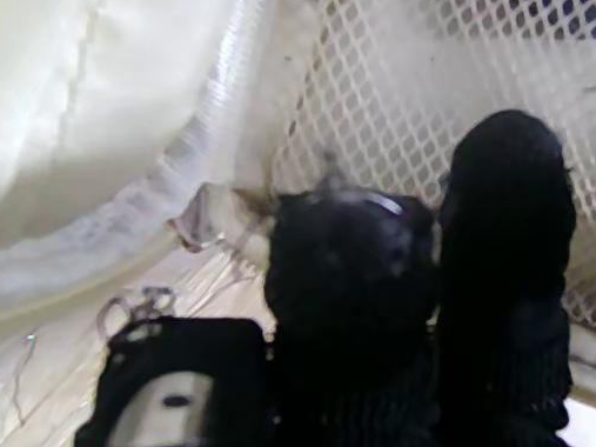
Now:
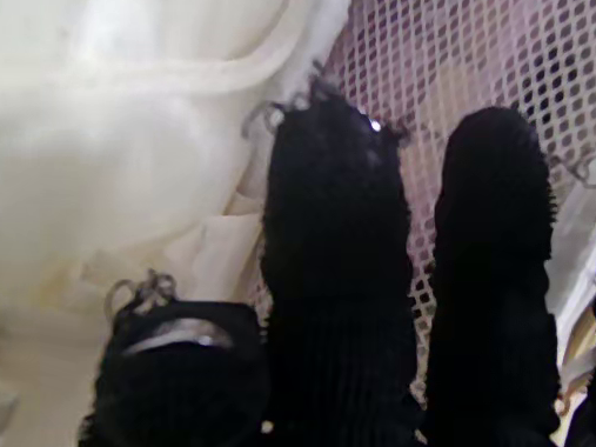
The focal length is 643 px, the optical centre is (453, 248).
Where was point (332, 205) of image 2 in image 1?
moved
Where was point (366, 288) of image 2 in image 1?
moved
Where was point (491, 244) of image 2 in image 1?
moved
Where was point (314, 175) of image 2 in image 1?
moved
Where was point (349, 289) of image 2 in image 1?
moved
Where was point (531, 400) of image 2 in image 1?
on the gripper
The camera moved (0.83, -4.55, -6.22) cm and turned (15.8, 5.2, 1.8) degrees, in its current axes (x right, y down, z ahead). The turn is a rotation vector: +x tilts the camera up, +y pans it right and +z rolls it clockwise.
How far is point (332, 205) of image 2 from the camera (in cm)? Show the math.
Match in image 1: it moved, so can't triangulate
Depth by eye ≈ 9.2 cm
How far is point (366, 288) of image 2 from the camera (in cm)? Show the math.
Match in image 1: it moved, so can't triangulate
Depth by eye ≈ 9.2 cm
